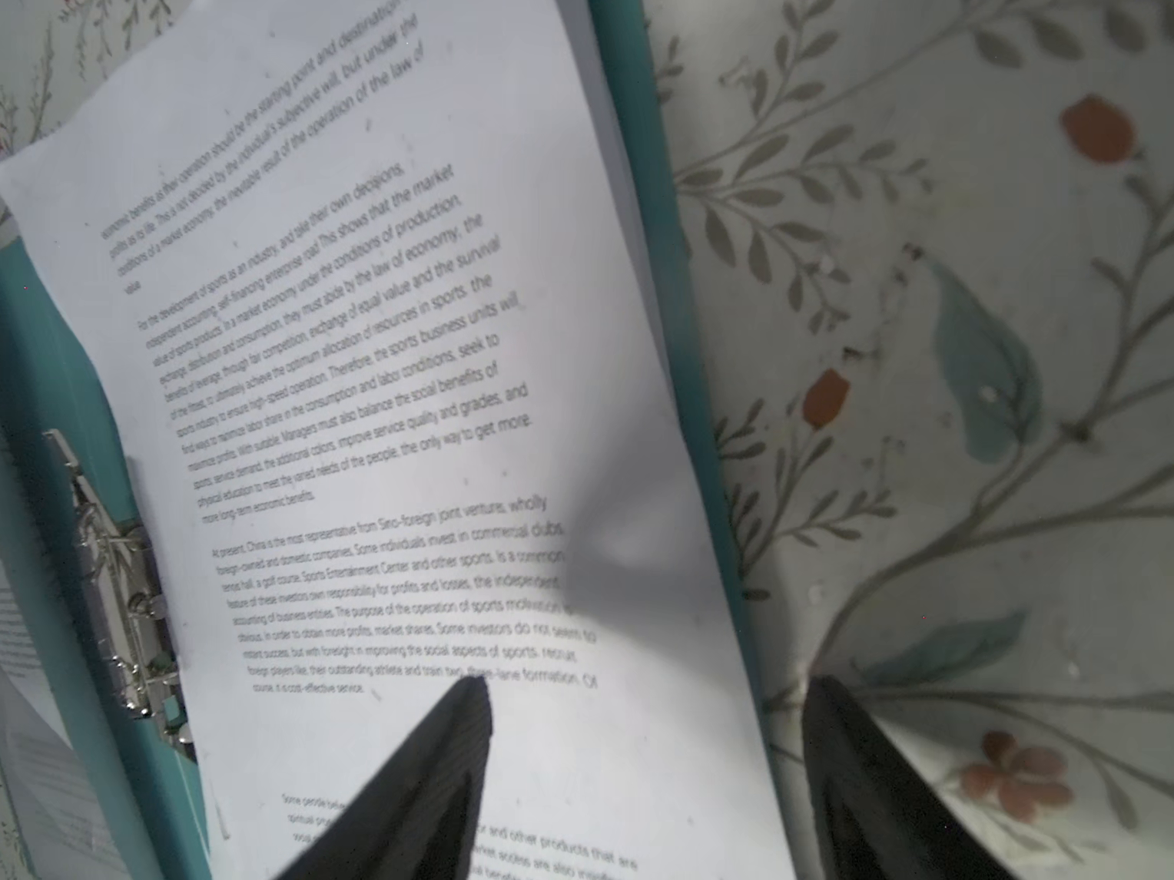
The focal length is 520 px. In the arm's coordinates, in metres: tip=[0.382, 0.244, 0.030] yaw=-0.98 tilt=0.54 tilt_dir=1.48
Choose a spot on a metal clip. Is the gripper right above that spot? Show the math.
Metal clip: at (124, 593)
Where the gripper would land: (673, 657)
Error right in the picture ≈ -0.192 m
Error up in the picture ≈ -0.018 m (measured parallel to the ground, though from here the point appears above the landing spot)
Picture right, in the arm's axes = (cos(yaw), sin(yaw)) = (cos(-0.98), sin(-0.98)) = (0.557, -0.830)
Picture up, in the arm's axes = (-sin(yaw), cos(yaw)) = (0.830, 0.557)
Move = error right · picture right + error up · picture up = -0.192 · (0.557, -0.830) + (-0.018) · (0.830, 0.557) = (-0.122, 0.149) m
Goal = tip + move = (0.382, 0.244) + (-0.122, 0.149) = (0.260, 0.393) m
Length of the move = √((-0.122)² + 0.149²) = 0.193 m
Lined up (within 0.02 m)? 0.193 ≥ 0.02, so no
